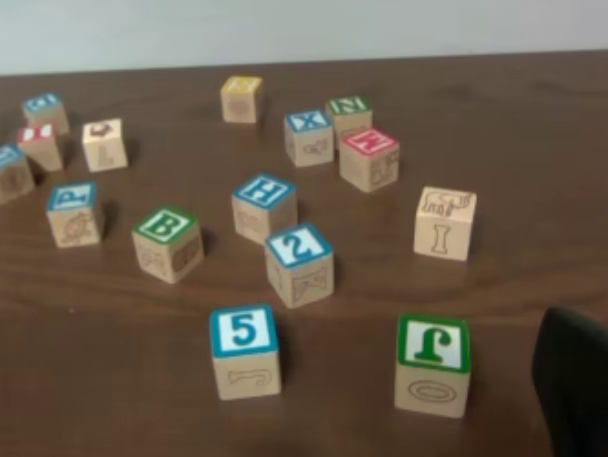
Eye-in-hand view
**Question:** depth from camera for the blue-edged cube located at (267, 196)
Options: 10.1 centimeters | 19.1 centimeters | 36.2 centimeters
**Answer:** 36.2 centimeters

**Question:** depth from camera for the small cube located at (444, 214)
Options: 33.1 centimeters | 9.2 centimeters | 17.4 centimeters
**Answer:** 33.1 centimeters

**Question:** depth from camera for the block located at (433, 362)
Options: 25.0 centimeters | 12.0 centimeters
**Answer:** 25.0 centimeters

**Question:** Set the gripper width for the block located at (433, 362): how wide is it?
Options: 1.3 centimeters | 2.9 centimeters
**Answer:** 2.9 centimeters

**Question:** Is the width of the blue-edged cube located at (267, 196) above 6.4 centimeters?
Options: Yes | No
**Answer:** No

